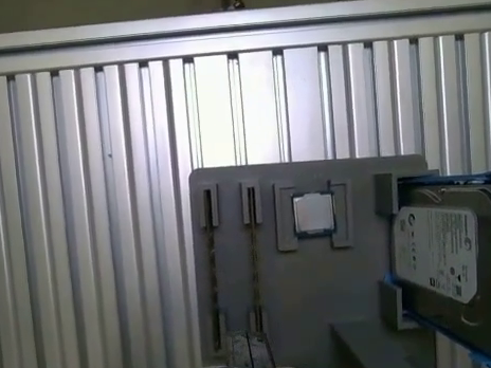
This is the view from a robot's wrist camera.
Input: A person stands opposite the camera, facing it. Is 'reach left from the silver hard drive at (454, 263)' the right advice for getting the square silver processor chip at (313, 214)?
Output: no
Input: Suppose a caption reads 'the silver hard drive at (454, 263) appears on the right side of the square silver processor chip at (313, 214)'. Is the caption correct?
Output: yes
